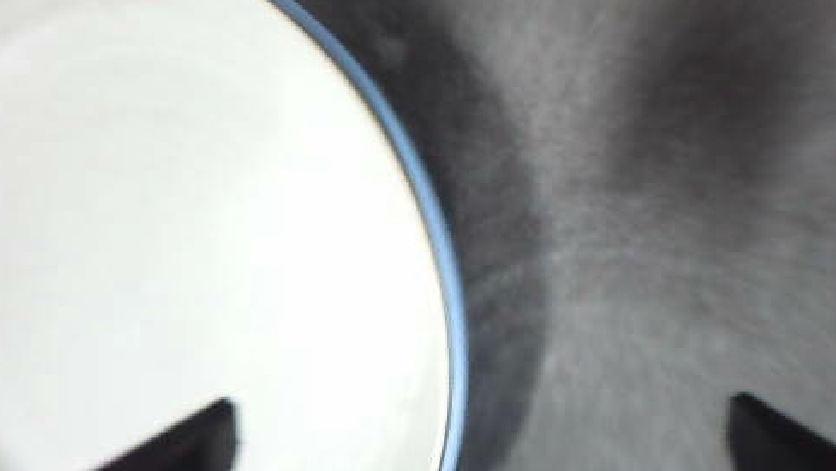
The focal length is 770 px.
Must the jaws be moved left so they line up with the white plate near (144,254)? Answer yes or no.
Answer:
Yes
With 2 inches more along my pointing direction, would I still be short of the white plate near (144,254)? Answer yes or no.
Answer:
Yes
